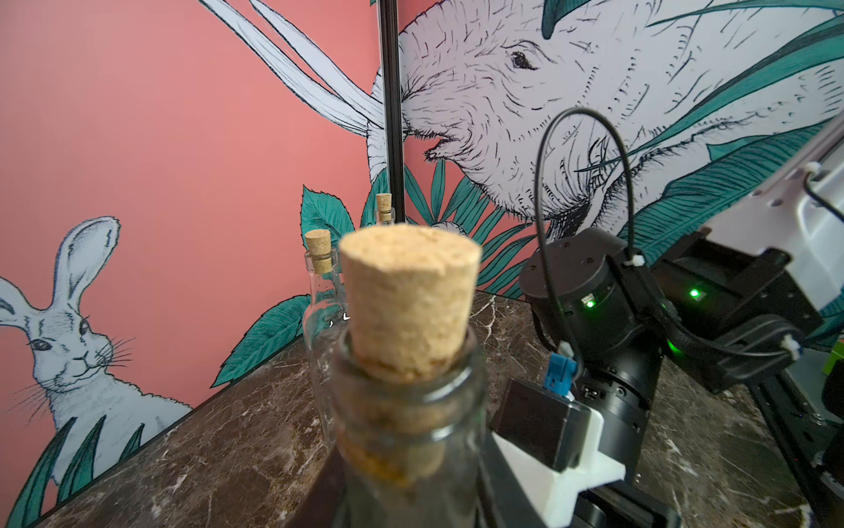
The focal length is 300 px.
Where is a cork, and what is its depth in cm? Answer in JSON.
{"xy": [318, 237], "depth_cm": 26.9}
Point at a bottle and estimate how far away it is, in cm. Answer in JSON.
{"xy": [326, 317], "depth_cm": 28.5}
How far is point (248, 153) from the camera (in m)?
0.499
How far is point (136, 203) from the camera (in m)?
0.382
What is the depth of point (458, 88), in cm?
68.9
